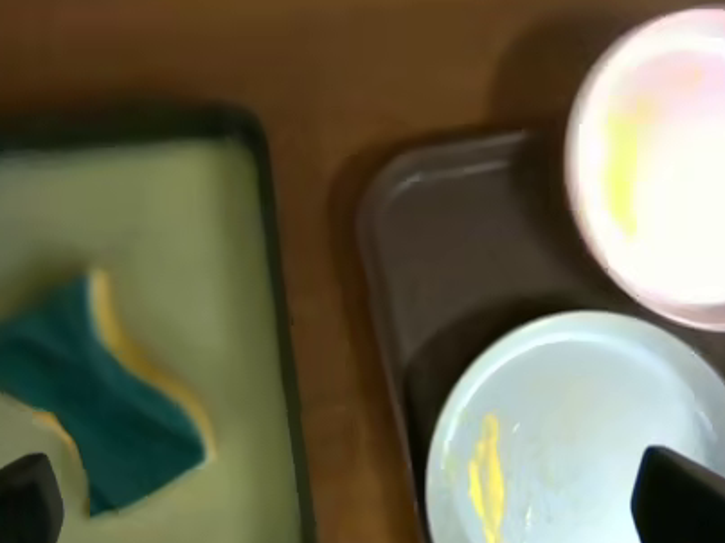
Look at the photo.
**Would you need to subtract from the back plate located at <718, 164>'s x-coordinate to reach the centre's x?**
yes

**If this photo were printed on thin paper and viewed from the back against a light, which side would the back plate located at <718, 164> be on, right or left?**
left

